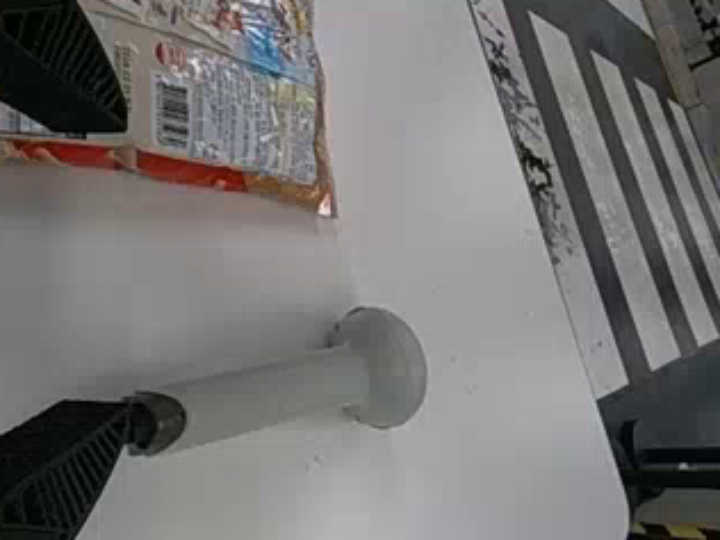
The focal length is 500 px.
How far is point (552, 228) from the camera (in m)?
2.362
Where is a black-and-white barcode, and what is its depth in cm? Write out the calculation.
Pixel: (172, 101)
Opposite edges: (171, 82), (173, 146)
Apparent span = sqrt((173 - 171)^2 + (146 - 82)^2) = 64 px
Actual span ≈ 3.2 cm
Distance from the camera = focal length * actual span / apparent span = 500 * 3.2 / 64 = 25.0 cm
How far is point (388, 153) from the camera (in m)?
0.425
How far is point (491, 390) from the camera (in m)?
0.417
